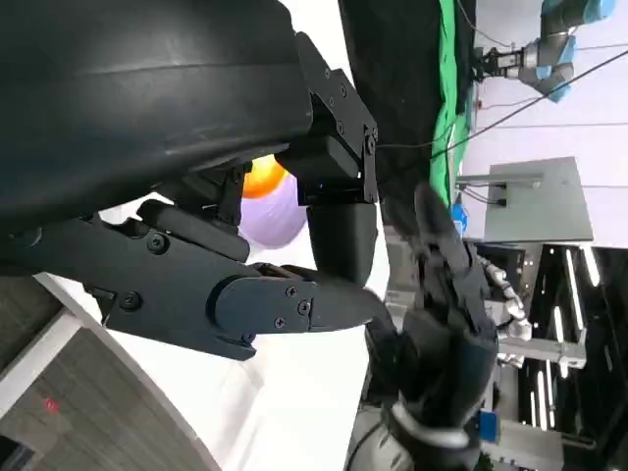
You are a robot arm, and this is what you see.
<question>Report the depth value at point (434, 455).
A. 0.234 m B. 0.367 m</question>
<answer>A.</answer>
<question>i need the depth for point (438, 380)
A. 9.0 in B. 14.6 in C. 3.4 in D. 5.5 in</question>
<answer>A.</answer>
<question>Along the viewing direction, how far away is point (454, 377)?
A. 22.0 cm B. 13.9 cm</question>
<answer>A.</answer>
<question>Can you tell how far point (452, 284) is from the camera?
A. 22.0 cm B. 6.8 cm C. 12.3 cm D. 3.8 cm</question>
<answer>A.</answer>
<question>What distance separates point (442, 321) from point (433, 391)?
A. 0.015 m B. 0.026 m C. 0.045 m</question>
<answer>C.</answer>
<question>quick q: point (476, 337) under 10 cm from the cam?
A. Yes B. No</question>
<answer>B.</answer>
